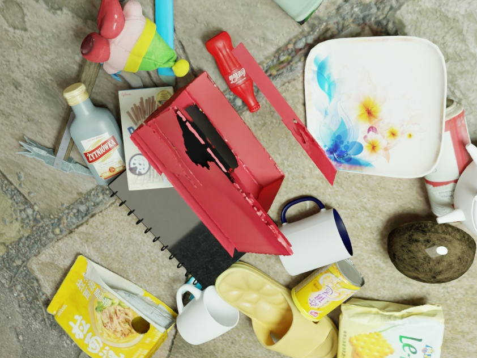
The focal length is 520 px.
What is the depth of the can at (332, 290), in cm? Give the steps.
Endpoints: (298, 309), (355, 266)
Actual size ≈ 11.6 cm
Apparent size = √((355 − 298)² + (309 − 266)²) = 71 px
Distance = focal length × actual size / apparent size = 520 × 11.6 / 71 = 85.0 cm
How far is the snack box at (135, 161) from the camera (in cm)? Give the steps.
Endpoints: (145, 88), (153, 189)
Actual size ≈ 15.2 cm
Apparent size = √((153 − 145)² + (189 − 88)²) = 101 px
Distance = focal length × actual size / apparent size = 520 × 15.2 / 101 = 78.3 cm
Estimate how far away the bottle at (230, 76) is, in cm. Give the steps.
Endpoints: (214, 36), (257, 110)
Actual size ≈ 12.2 cm
Apparent size = √((257 − 214)² + (110 − 36)²) = 86 px
Distance = focal length × actual size / apparent size = 520 × 12.2 / 86 = 73.8 cm
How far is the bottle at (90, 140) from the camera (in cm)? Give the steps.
Endpoints: (69, 86), (119, 174)
Actual size ≈ 15.7 cm
Apparent size = √((119 − 69)² + (174 − 86)²) = 101 px
Distance = focal length × actual size / apparent size = 520 × 15.7 / 101 = 80.8 cm
